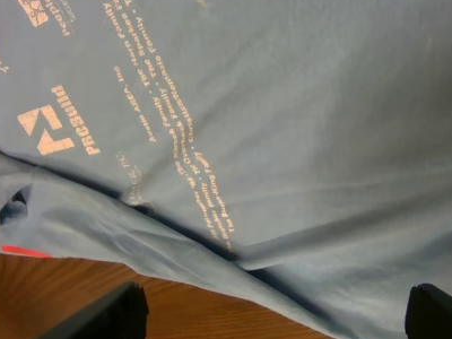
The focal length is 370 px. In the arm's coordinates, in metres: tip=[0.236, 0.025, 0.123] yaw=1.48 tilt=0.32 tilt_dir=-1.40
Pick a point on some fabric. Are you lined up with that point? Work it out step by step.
Fabric: at (313, 137)
Going straight down, the gripper lands at: (350, 118)
Offset right in the image: about -0.021 m
Offset up in the image: about -0.014 m
Image right, in the arm's axes = (cos(yaw), sin(yaw)) = (cos(1.48), sin(1.48)) = (0.091, 0.996)
Image up, in the arm's axes = (-sin(yaw), cos(yaw)) = (-0.996, 0.091)
Move = offset right * image right + offset up * image up = -0.021 * (0.091, 0.996) + (-0.014) * (-0.996, 0.091) = (0.012, -0.022) m
New position = tip + move = (0.236, 0.025) + (0.012, -0.022) = (0.248, 0.003) m
Distance to move = sqrt(0.012^2 + (-0.022)^2) = 0.025 m
Lined up (within 0.02 m)? 0.025 >= 0.02, so no
